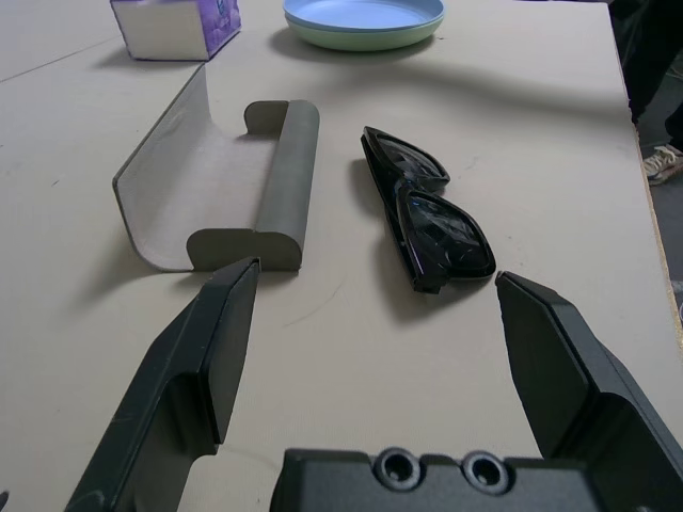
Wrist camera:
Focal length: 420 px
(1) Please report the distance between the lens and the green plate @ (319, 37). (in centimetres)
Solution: The picture puts the green plate @ (319, 37) at a depth of 45.4 cm.
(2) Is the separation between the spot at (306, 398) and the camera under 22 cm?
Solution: yes
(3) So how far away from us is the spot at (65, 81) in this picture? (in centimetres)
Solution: The distance from the camera to the spot at (65, 81) is 42.1 cm.
